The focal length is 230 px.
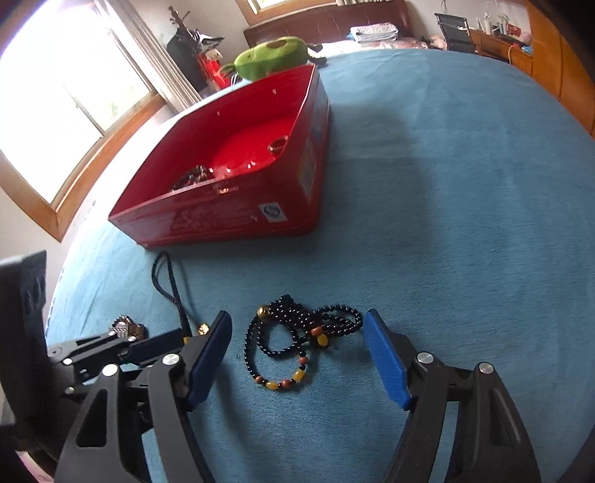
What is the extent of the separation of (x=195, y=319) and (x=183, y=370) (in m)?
0.114

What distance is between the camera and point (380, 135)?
0.672 ft

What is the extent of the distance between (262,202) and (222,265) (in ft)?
0.245

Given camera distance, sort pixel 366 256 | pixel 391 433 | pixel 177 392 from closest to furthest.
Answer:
1. pixel 177 392
2. pixel 391 433
3. pixel 366 256

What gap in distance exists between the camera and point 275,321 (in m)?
0.152

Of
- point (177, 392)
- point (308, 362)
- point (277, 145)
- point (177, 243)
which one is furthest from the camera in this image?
point (277, 145)

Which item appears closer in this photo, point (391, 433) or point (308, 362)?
point (391, 433)

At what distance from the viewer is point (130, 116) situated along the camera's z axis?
123.8cm

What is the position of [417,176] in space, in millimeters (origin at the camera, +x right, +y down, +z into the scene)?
(101, -65, 166)

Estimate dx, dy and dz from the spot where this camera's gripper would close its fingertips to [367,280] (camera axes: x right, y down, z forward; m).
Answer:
(0.044, -0.019, 0.013)

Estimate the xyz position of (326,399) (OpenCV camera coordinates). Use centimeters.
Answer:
(1.7, 8.6, 11.5)

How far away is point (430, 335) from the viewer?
111 millimetres

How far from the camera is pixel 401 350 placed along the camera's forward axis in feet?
0.252

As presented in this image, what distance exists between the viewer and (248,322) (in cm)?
15.7

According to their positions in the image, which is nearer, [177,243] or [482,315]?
[482,315]

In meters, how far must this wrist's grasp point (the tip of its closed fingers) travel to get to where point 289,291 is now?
0.031

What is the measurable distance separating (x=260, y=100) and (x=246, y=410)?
371mm

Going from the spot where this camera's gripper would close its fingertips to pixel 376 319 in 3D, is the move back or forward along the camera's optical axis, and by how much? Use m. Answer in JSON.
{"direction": "back", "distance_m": 0.029}

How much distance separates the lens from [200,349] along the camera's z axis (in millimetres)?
82

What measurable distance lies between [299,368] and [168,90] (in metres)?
2.227

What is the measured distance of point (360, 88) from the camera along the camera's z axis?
27.6 cm

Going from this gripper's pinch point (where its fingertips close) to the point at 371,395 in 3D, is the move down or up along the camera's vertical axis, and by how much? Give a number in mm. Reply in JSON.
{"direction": "down", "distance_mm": 44}

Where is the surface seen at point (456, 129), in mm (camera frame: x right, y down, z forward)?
(173, -134, 176)

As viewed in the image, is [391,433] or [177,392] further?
[391,433]

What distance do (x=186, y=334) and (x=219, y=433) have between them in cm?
8.4

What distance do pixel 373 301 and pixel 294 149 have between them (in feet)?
0.357

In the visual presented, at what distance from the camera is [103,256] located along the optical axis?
0.316 m
